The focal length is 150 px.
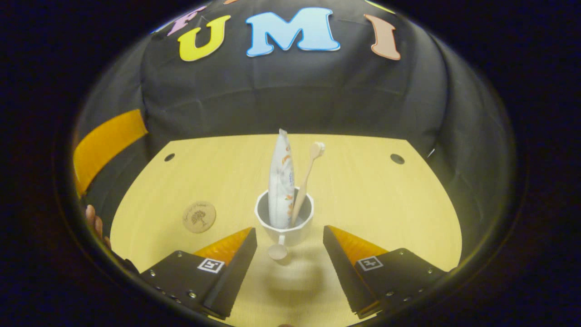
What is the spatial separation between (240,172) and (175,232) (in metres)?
0.238

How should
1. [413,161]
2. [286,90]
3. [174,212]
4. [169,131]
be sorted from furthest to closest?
[169,131] → [286,90] → [413,161] → [174,212]

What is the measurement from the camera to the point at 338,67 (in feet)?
1.248

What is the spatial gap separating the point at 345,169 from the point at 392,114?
416 mm

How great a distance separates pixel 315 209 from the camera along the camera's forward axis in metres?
0.287

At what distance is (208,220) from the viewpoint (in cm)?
26.8

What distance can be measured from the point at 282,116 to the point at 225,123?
0.304m

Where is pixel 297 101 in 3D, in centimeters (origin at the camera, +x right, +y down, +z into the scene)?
(4.1, -34.8, 53.6)

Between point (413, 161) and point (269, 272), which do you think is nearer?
point (269, 272)

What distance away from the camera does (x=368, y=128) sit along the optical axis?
0.553 metres

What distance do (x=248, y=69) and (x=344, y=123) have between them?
1.580ft

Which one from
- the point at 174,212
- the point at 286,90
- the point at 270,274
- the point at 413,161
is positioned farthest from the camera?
the point at 286,90

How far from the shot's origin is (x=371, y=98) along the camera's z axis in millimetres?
446

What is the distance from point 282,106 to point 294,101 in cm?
6.1

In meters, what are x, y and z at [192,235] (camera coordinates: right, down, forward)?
(-0.193, 0.133, 0.240)

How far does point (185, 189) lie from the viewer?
13.13 inches

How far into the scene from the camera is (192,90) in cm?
53.6

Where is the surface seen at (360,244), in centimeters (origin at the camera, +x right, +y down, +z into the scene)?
(6.1, 6.3, 10.3)

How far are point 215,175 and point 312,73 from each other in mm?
521

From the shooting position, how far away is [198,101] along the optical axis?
1.942 ft

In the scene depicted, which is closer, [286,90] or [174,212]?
[174,212]

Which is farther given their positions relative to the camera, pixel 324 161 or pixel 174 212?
pixel 324 161

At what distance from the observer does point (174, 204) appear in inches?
11.63
